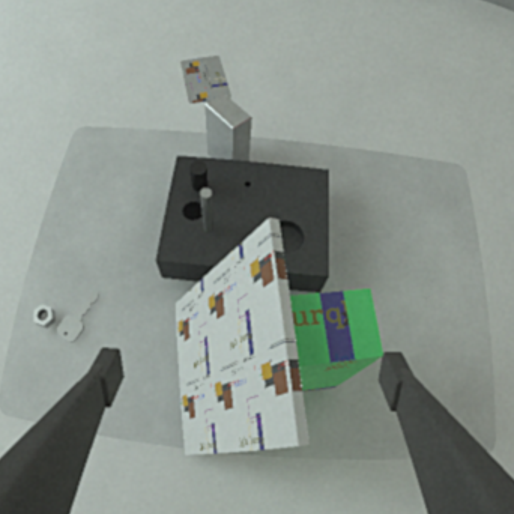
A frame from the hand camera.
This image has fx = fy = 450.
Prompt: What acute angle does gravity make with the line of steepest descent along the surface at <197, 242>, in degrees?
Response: 90°.

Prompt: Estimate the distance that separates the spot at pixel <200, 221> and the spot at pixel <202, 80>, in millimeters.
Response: 238 mm.

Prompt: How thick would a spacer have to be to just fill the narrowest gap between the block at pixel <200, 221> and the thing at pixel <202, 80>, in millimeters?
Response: 114 mm.

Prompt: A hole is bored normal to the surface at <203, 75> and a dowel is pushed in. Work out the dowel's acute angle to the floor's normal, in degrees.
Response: 0°.

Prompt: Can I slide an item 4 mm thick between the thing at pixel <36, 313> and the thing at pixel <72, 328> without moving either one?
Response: Yes.

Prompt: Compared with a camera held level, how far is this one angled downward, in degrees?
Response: 65°.

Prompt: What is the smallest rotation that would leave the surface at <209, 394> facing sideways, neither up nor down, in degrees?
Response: 27°.

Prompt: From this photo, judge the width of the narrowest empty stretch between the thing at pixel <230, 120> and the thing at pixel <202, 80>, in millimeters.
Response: 73 mm.

